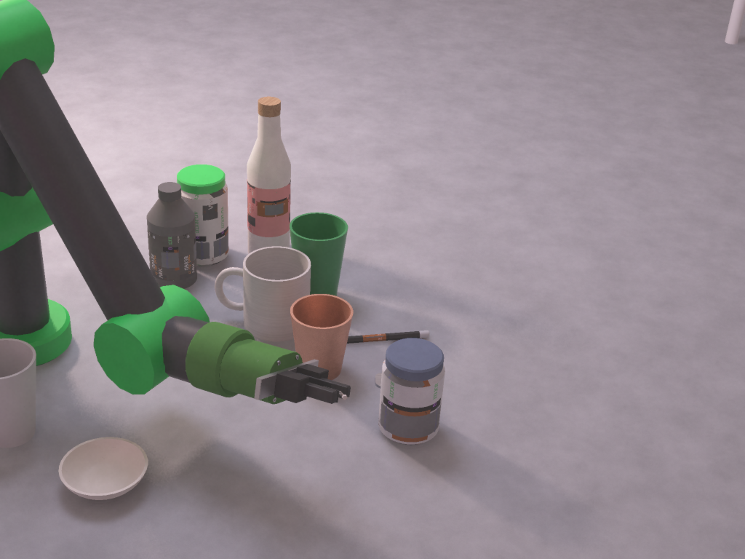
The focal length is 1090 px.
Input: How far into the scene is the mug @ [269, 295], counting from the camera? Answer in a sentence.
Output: In camera coordinates, the mug @ [269, 295] has a depth of 1.34 m.
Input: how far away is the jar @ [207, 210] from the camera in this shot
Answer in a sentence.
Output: The camera sees the jar @ [207, 210] at a depth of 1.47 m.
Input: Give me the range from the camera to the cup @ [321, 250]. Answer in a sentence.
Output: The cup @ [321, 250] is at a depth of 1.39 m.
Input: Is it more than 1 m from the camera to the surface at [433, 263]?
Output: yes
